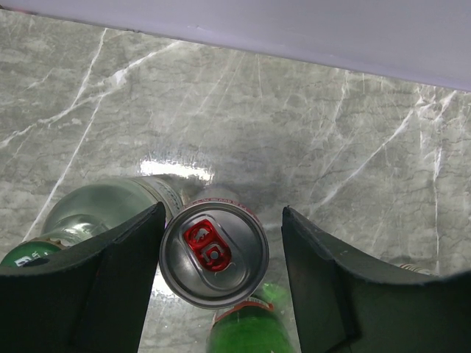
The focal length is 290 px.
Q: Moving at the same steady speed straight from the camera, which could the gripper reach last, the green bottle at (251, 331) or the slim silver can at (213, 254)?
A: the green bottle
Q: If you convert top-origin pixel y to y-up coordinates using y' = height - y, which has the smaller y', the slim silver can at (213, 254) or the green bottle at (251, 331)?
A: the green bottle
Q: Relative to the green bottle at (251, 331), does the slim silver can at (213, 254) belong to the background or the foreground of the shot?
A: the foreground
